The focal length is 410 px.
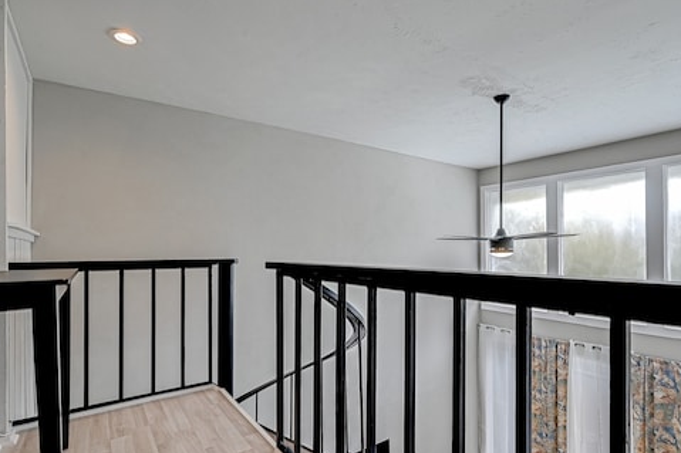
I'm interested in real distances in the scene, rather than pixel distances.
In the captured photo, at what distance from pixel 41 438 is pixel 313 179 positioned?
137 inches

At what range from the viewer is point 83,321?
2.97m

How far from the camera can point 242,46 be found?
246 centimetres

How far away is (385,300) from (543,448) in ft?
8.09

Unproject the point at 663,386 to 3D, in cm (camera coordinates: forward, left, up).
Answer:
(384, -301, -149)

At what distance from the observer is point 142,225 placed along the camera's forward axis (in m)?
3.27

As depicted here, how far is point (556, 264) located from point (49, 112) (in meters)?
5.33

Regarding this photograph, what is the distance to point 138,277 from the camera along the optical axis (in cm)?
322

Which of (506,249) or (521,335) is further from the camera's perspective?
(506,249)

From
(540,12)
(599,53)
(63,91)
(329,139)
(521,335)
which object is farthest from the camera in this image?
(329,139)

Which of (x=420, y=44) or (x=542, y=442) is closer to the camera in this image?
(x=420, y=44)

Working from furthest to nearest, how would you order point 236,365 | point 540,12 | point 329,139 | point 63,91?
point 329,139, point 236,365, point 63,91, point 540,12

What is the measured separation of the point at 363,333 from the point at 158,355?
64.4 inches

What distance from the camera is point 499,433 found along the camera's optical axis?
5397mm

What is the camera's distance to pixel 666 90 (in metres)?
3.06

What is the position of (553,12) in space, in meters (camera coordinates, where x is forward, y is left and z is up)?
(2.08, -1.10, 1.11)

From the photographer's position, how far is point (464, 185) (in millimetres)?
5894

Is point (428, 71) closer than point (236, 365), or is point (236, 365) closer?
point (428, 71)

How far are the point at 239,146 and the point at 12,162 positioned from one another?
72.7 inches

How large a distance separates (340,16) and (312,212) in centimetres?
240

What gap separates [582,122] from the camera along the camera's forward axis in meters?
3.87

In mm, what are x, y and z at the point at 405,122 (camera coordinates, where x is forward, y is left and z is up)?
(3937, -634, 1009)

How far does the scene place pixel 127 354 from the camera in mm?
3156
